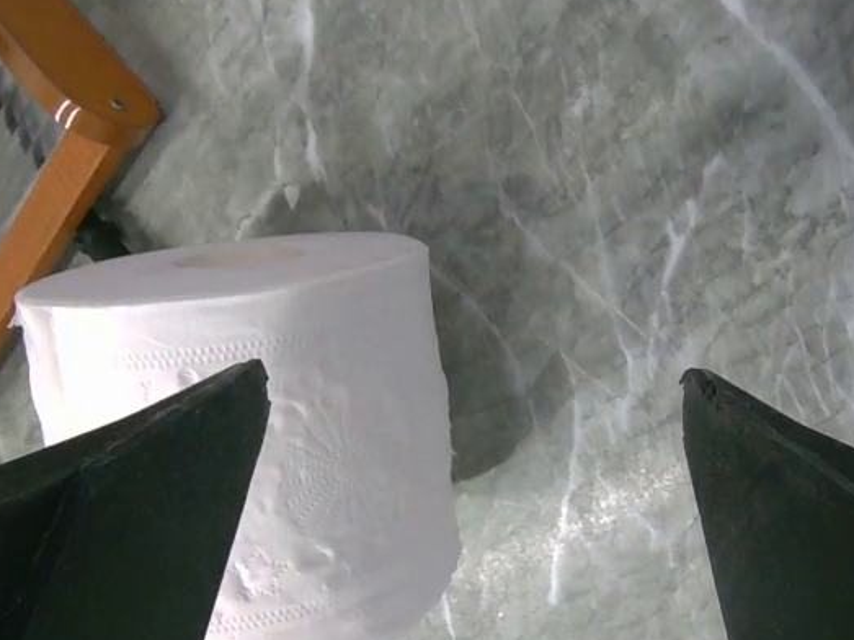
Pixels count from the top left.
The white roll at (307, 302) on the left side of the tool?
yes
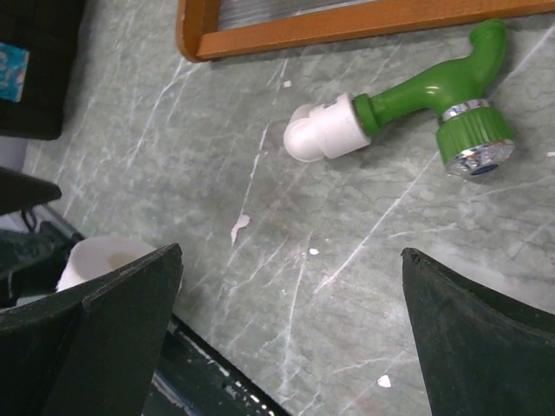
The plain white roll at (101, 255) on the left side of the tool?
yes
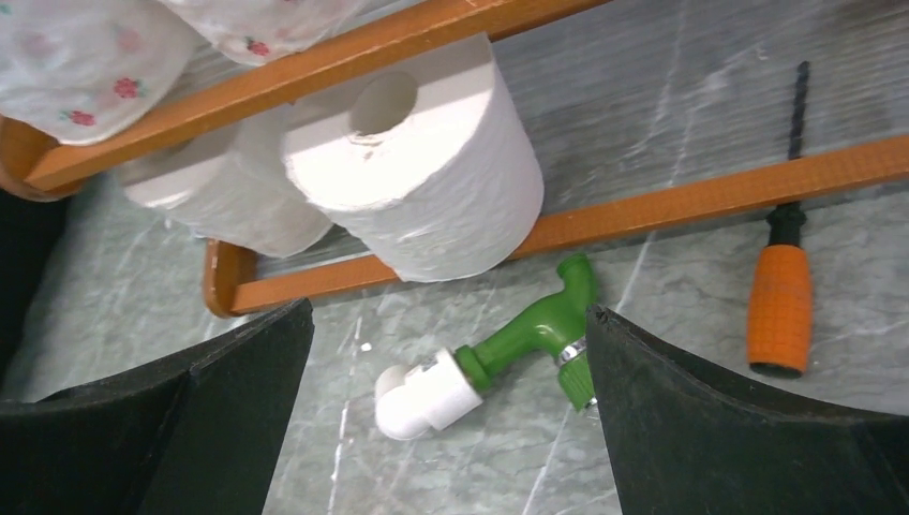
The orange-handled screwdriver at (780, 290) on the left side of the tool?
no
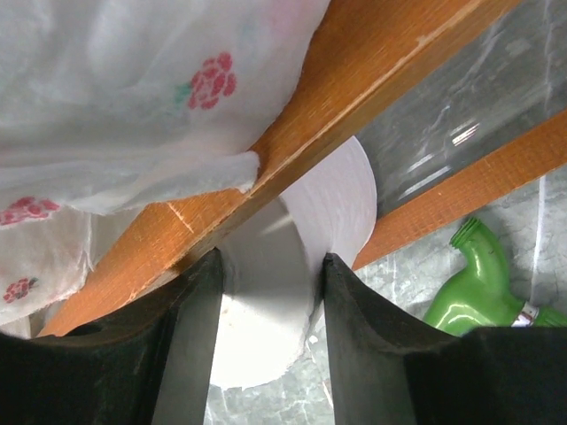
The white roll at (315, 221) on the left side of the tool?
no
